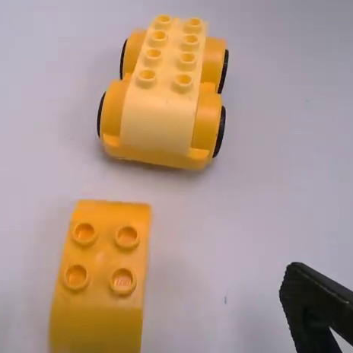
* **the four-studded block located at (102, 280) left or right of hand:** Left.
